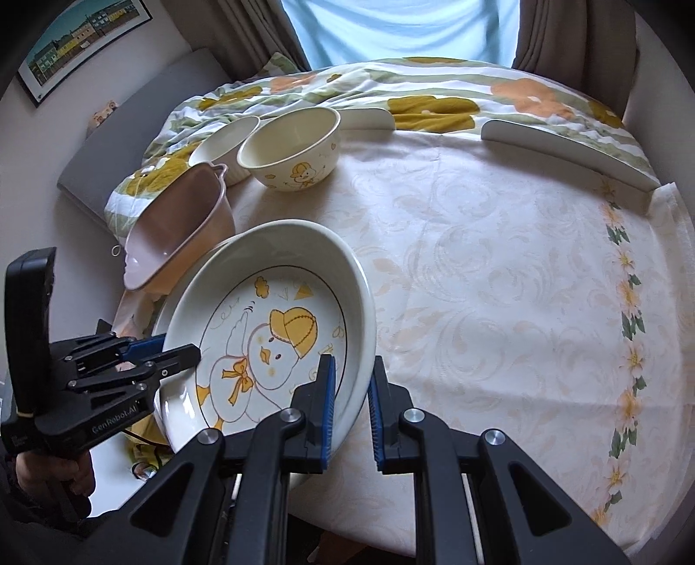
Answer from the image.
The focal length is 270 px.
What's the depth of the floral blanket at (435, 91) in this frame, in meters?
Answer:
I'd say 0.61 meters.
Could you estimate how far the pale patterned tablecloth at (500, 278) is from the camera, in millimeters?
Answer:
I'd say 180 millimeters.
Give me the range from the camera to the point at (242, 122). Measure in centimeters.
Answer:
It's 30 centimeters away.
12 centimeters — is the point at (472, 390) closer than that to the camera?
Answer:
No
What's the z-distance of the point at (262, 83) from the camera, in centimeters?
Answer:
Roughly 90 centimeters from the viewpoint.
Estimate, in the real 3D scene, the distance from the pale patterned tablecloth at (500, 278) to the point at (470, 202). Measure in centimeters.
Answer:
8 centimeters or so.
